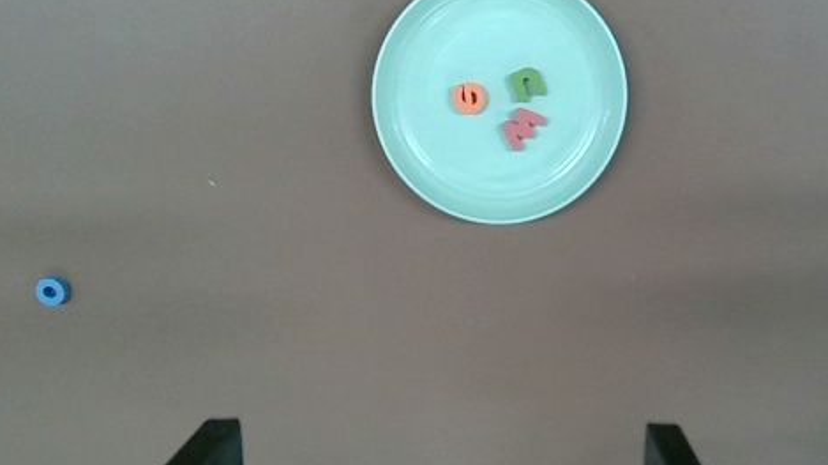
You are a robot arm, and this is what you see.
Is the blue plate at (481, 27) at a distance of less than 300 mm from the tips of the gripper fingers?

no

